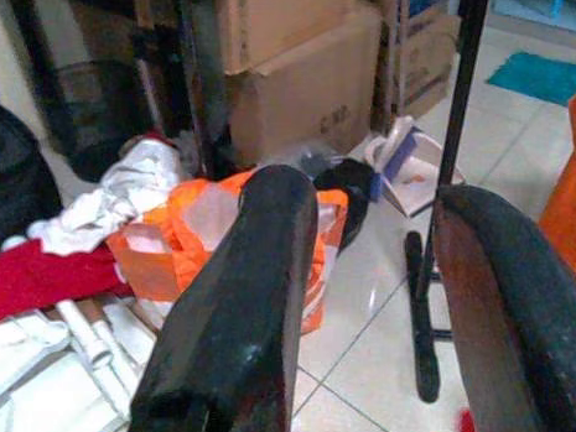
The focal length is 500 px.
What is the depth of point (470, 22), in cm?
63.7
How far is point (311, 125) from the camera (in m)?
1.155
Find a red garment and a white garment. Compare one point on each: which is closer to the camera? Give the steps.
Red garment: at (21, 280), depth ≈ 90.7 cm
White garment: at (136, 185), depth ≈ 105.0 cm
Comparison: 90.7 < 105.0
Answer: red garment
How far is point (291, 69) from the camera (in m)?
1.022
